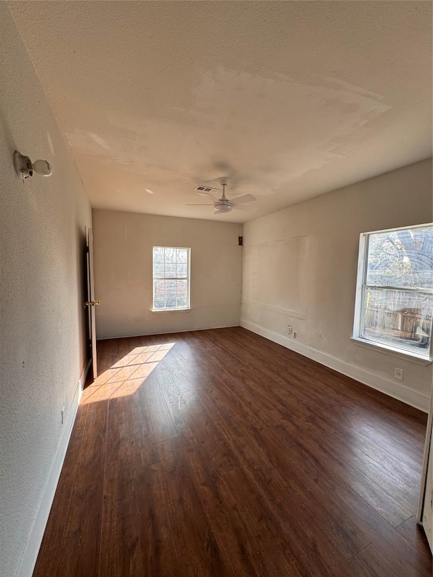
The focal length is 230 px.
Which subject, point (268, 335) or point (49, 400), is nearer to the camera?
point (49, 400)

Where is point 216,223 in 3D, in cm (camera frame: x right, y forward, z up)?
(-1, 546, 155)

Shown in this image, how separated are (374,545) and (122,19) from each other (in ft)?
9.67

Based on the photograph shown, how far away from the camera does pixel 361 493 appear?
1521 mm

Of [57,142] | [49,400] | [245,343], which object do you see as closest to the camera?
[49,400]

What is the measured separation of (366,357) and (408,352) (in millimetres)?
494

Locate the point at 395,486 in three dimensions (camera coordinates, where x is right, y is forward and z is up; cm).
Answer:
(123, 157, -136)

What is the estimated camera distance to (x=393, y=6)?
102 centimetres

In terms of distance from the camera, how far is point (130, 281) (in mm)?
4883

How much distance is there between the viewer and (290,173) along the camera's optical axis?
2.77 meters

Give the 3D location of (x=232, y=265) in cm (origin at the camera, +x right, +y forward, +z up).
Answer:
(40, 574, 58)

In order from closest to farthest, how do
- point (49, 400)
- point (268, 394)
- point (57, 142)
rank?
point (49, 400) < point (57, 142) < point (268, 394)

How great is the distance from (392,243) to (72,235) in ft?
11.9

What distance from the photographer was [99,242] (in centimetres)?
459

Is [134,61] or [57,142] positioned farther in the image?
[57,142]

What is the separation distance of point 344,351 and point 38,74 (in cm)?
406

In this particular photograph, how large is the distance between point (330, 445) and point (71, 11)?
10.4 ft

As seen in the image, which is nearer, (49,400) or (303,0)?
(303,0)

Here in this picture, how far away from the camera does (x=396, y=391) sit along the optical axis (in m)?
2.63

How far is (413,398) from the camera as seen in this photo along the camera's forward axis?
8.13 ft

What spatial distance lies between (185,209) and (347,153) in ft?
9.49

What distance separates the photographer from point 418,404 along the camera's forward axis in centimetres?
244

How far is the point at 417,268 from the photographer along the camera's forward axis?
253 cm
